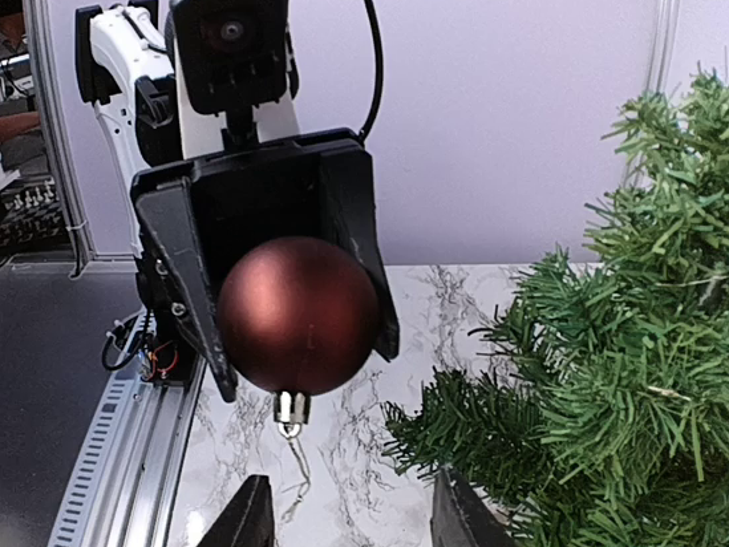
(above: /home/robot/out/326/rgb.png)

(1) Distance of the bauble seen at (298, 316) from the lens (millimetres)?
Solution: 117 mm
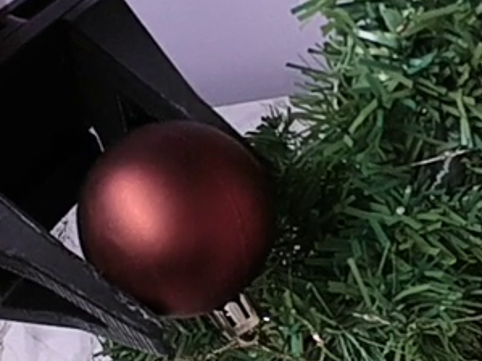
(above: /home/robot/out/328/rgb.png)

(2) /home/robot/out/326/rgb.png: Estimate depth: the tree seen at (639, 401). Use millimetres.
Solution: 114 mm
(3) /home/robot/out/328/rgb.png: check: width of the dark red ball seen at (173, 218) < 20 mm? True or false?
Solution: false
